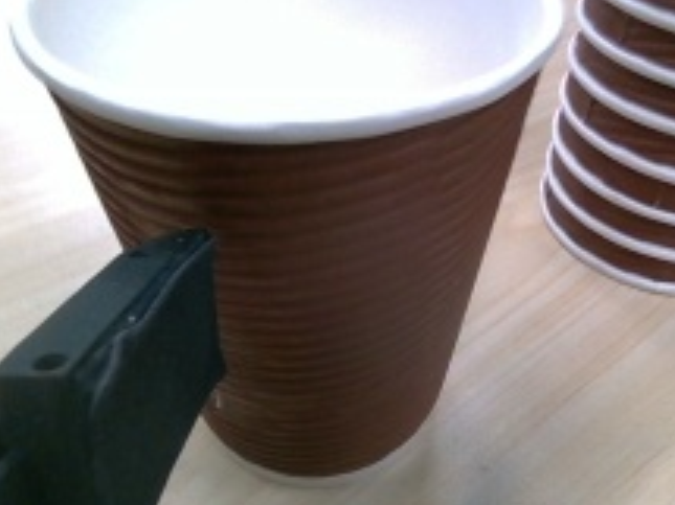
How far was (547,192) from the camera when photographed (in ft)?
0.774

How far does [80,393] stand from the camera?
0.065 m

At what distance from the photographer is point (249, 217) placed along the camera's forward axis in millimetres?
91

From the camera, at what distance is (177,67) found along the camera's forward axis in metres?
0.152

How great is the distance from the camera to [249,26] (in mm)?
158

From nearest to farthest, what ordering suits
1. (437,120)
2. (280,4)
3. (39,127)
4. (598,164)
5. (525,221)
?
(437,120), (280,4), (598,164), (525,221), (39,127)

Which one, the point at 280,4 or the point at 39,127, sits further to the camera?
the point at 39,127

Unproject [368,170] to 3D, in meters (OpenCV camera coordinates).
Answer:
(0.005, -0.012, 0.096)

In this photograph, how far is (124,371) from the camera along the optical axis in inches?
2.80

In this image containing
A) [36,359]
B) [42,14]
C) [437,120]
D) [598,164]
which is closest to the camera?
[36,359]

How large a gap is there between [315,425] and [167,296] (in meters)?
0.075

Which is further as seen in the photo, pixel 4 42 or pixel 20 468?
pixel 4 42

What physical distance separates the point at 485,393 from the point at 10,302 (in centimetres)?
14.1

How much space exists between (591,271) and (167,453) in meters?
0.171

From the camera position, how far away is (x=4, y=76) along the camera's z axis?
316mm

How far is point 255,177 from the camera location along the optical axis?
0.096 m

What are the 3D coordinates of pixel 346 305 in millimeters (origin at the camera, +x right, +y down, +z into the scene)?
(2, 9, 117)

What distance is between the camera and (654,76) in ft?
0.558

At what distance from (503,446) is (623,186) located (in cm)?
8.6

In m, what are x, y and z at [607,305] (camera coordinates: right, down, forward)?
(0.085, 0.017, 0.206)

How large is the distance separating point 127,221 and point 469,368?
4.58 inches

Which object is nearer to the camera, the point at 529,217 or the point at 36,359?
the point at 36,359

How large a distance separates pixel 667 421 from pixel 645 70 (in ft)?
0.308
